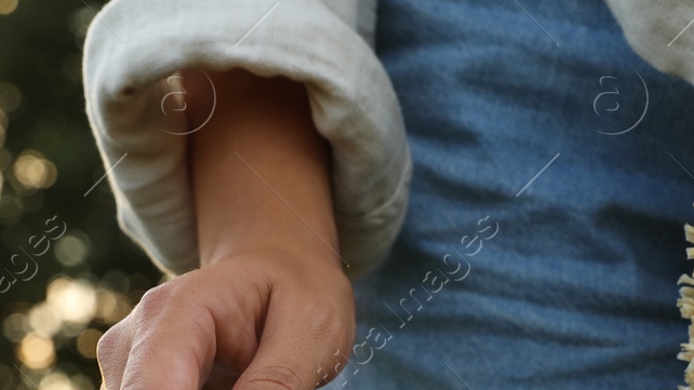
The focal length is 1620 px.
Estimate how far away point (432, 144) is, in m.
0.694
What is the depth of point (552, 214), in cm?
66.7
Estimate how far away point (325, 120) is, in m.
0.618
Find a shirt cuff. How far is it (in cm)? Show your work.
Pixel: (253, 46)
Edge pixels: (83, 57), (409, 157)
Span in pixels = sqrt((409 - 83)^2 + (157 - 57)^2) = 341 px
True span ≈ 13.0 cm
Depth = focal length * true span / span in pixels = 1620 * 13.0 / 341 = 61.8 cm
